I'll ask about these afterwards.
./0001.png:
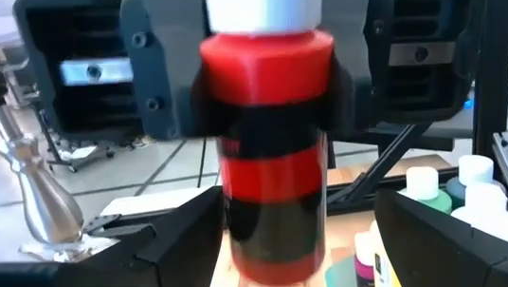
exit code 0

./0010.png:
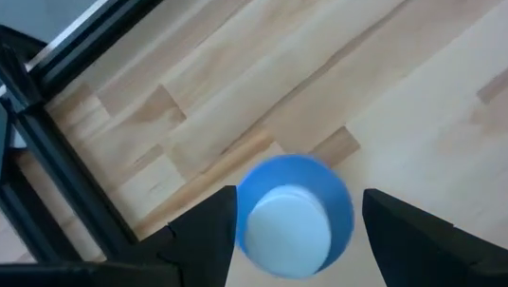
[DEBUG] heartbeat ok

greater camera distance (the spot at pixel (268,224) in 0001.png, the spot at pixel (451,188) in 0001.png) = The spot at pixel (451,188) in 0001.png.
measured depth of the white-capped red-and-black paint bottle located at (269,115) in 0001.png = 71 millimetres.
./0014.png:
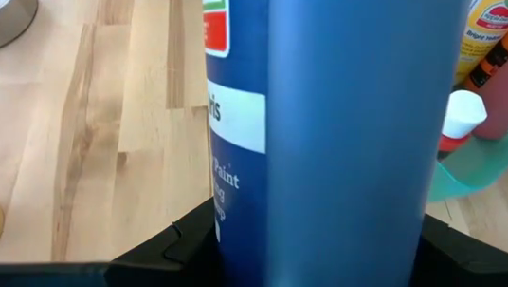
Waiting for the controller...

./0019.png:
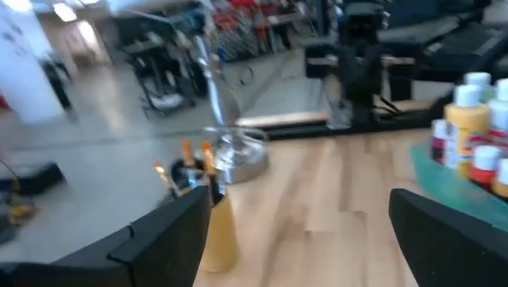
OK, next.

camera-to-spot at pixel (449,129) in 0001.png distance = 597 millimetres.
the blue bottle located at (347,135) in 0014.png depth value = 48 millimetres.
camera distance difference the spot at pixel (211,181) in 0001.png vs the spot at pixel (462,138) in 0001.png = 2188 millimetres.
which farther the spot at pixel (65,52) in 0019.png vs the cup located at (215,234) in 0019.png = The spot at pixel (65,52) in 0019.png.
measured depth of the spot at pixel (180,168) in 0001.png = 3198 millimetres.
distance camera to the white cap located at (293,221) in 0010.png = 91 millimetres.
